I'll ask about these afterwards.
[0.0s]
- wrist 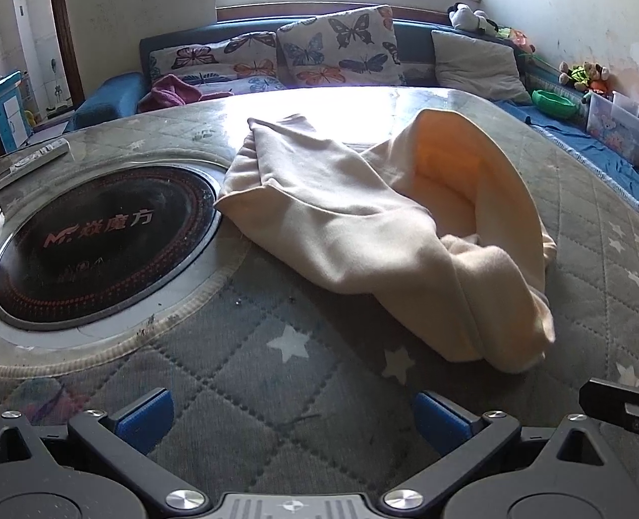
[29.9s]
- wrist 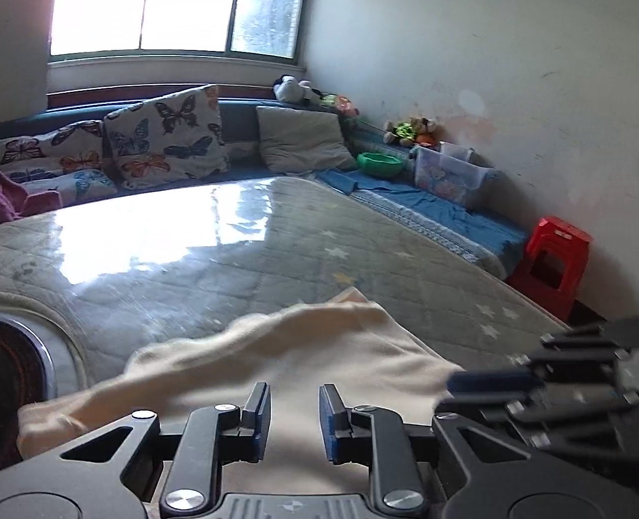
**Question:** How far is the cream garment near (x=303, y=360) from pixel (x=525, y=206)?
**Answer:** 200.4 cm

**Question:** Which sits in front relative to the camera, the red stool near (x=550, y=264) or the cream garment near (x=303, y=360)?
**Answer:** the cream garment

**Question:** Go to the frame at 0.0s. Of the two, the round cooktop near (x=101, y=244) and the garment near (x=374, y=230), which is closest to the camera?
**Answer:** the garment

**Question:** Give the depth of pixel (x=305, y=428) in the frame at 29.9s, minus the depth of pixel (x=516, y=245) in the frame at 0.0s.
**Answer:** -4.6 cm

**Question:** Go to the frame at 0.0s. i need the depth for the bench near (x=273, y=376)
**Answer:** 18.5 cm

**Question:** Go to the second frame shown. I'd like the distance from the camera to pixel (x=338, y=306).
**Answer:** 27.8 cm

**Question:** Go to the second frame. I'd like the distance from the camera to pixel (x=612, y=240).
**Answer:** 148.3 cm

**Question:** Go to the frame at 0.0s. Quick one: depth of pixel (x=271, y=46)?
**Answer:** 157.9 cm

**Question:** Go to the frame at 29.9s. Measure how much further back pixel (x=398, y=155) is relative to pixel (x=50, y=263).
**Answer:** 185.5 cm

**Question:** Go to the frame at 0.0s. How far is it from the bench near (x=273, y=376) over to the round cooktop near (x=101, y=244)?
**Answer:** 19.7 cm

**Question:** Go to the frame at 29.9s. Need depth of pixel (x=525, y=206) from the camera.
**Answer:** 183.7 cm

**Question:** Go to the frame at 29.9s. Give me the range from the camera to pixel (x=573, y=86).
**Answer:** 147.7 cm

